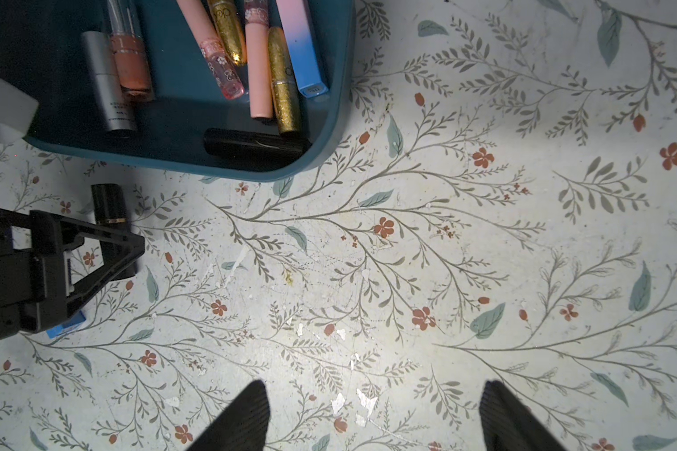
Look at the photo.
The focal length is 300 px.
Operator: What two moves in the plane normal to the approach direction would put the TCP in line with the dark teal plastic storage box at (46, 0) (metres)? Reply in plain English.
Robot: In the plane perpendicular to the gripper's axis, the tool must move to align with the dark teal plastic storage box by 0.238 metres to the left and 0.128 metres up.
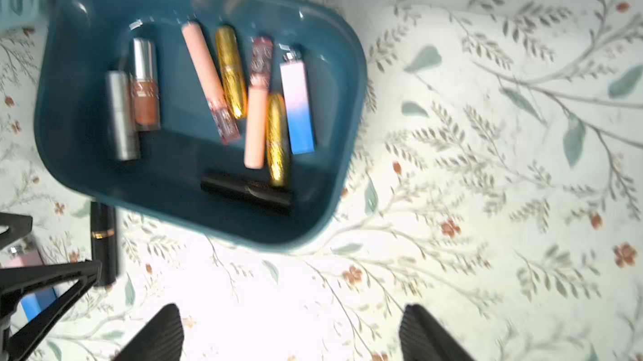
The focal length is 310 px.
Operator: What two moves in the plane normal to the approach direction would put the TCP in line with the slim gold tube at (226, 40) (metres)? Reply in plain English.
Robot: In the plane perpendicular to the gripper's axis, the tool must move to align with the slim gold tube at (226, 40) by 0.062 metres to the left and 0.049 metres up.
